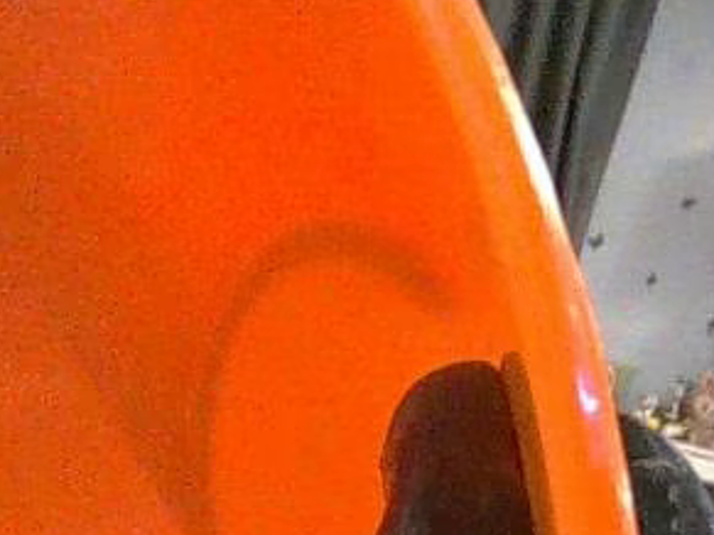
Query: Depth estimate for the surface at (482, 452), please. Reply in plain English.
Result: 6.9 centimetres or so.
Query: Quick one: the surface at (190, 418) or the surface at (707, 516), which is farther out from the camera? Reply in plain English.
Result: The surface at (190, 418), I'd say.
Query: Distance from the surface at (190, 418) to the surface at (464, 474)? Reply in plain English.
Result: About 9.2 centimetres apart.
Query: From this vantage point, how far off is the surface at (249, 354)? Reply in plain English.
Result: It's about 14.3 centimetres away.
